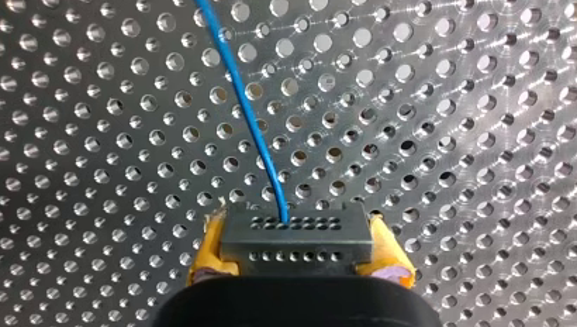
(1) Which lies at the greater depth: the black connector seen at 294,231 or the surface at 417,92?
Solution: surface at 417,92
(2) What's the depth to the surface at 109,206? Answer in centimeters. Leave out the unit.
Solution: 26.5
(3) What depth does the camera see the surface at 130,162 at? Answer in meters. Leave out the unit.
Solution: 0.252
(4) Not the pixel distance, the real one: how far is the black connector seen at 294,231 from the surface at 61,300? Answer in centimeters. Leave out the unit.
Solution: 24.6
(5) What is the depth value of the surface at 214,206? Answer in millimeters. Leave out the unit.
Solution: 255
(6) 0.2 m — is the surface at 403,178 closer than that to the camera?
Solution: no
